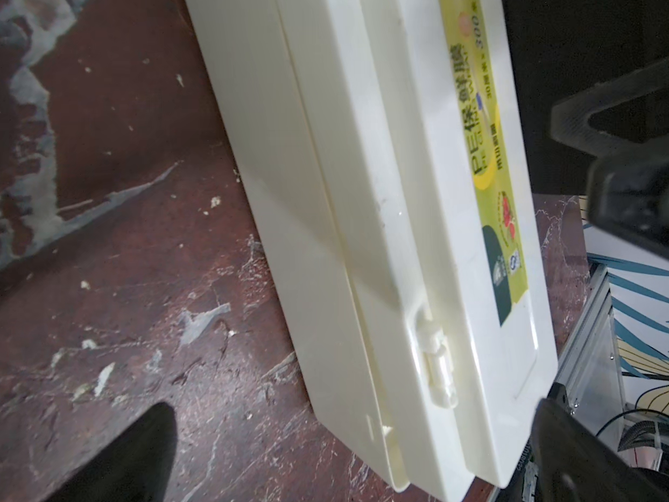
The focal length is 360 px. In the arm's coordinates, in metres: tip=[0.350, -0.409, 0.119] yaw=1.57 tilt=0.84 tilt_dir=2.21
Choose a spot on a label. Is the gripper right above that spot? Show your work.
Label: at (477, 71)
Going straight down, the gripper lands at: (211, 326)
Error right in the picture ≈ 0.059 m
Error up in the picture ≈ 0.098 m
Picture right, in the arm's axes = (cos(yaw), sin(yaw)) = (cos(1.57), sin(1.57)) = (0.001, 1.000)
Picture up, in the arm's axes = (-sin(yaw), cos(yaw)) = (-1.000, 0.001)
Move = error right × picture right + error up × picture up = 0.059 × (0.001, 1.000) + 0.098 × (-1.000, 0.001) = (-0.098, 0.059) m
New position = tip + move = (0.350, -0.409) + (-0.098, 0.059) = (0.252, -0.350) m
Length of the move = √((-0.098)² + 0.059²) = 0.114 m
Lined up (within 0.02 m)? 0.114 ≥ 0.02, so no
